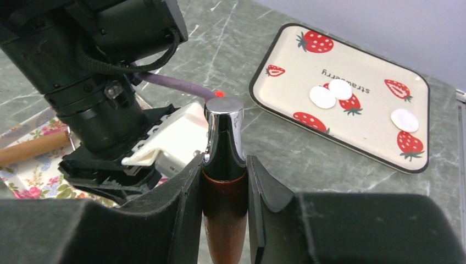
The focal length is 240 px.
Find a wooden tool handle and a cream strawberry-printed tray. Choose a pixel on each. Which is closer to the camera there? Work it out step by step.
Wooden tool handle: at (33, 148), depth ≈ 33.2 cm
Cream strawberry-printed tray: at (308, 60), depth ≈ 52.4 cm
Compare the depths: 33.2 < 52.4
Answer: wooden tool handle
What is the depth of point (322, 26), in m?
0.58
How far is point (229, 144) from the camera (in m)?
0.10
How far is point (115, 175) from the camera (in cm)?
20.0
